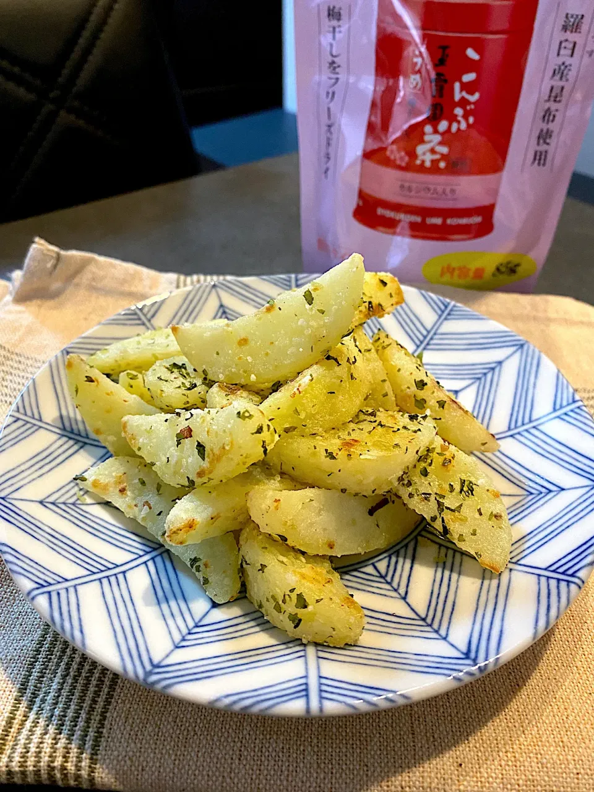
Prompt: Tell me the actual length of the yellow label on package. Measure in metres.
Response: 0.050

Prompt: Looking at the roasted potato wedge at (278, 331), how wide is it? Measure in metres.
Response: 0.022

